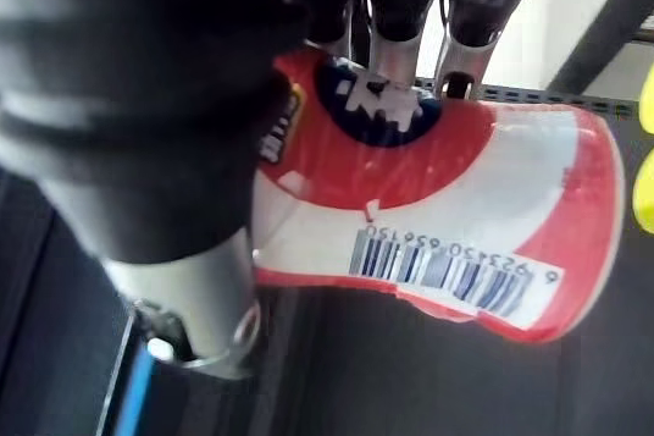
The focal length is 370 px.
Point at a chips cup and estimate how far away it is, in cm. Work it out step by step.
Position in the image: (469, 221)
Edges: (414, 305), (460, 100)
Apparent size = √((460 − 414)² + (305 − 100)²) = 210 px
Physical size ≈ 5.3 cm
Distance from the camera = focal length × physical size / apparent size = 370 × 5.3 / 210 = 9.3 cm
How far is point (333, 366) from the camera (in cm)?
45.8
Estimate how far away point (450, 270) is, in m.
0.088
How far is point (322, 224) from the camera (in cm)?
8.8
